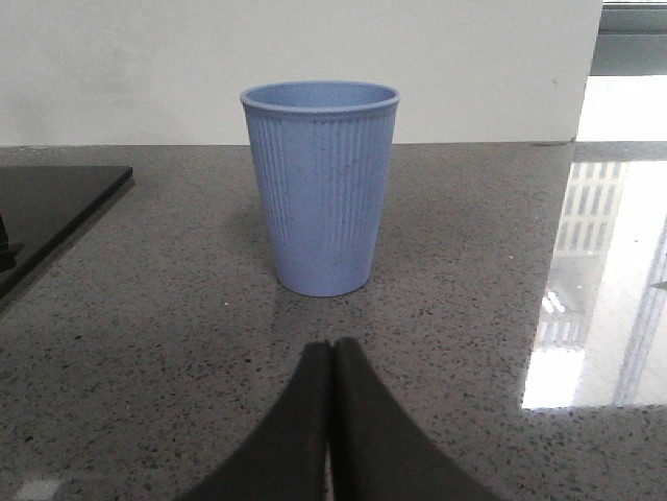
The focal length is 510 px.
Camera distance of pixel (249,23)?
Depth: 0.520 m.

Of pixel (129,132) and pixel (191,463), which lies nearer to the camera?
Pixel (191,463) is closer to the camera.

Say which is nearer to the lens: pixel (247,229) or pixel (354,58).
Pixel (247,229) is closer to the camera.

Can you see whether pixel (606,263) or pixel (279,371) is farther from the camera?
Pixel (606,263) is the more distant one.

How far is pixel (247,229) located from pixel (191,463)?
approx 0.202 m

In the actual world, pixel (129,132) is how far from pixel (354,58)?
Around 0.254 m.

